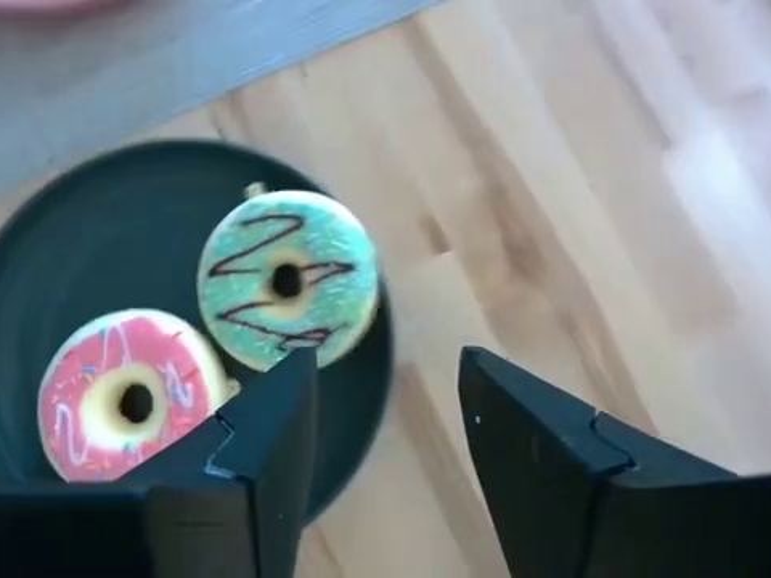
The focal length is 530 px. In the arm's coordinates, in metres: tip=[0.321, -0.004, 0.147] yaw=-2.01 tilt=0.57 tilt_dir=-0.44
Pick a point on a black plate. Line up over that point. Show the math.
Black plate: pixel (15, 289)
Spot straight below the gripper: (374, 390)
Offset right in the picture ~ -0.175 m
Offset up in the picture ~ 0.048 m
Picture right, in the arm's axes = (cos(yaw), sin(yaw)) = (cos(-2.01), sin(-2.01)) = (-0.425, -0.905)
Picture up, in the arm's axes = (-sin(yaw), cos(yaw)) = (0.905, -0.425)
Move = offset right * picture right + offset up * picture up = -0.175 * (-0.425, -0.905) + 0.048 * (0.905, -0.425) = (0.118, 0.138) m
Goal = tip + move = (0.321, -0.004) + (0.118, 0.138) = (0.439, 0.134) m
Distance to move = sqrt(0.118**2 + 0.138**2) = 0.182 m
Lined up already (within 0.02 m)? 0.182 >= 0.02, so no
